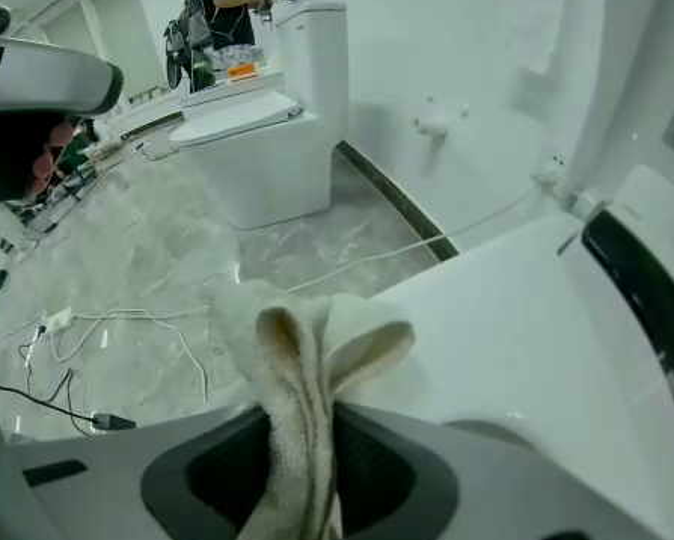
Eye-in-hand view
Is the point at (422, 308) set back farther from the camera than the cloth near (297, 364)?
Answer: yes
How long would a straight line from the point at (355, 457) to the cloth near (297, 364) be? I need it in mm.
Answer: 44 mm
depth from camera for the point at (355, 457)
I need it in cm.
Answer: 7.1 cm
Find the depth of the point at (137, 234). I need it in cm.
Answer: 87.6 cm
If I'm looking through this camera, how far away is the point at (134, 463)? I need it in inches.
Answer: 1.3 in
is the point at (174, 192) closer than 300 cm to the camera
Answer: yes
